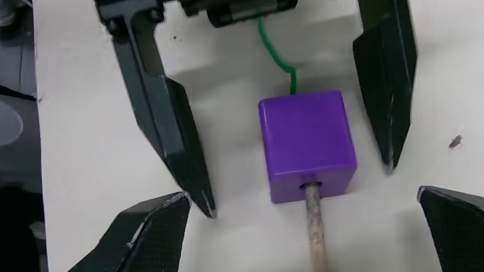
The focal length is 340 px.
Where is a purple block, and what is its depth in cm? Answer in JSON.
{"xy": [306, 135], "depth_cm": 10.5}
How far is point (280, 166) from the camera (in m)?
0.103
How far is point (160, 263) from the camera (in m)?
0.077
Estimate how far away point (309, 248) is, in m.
0.117
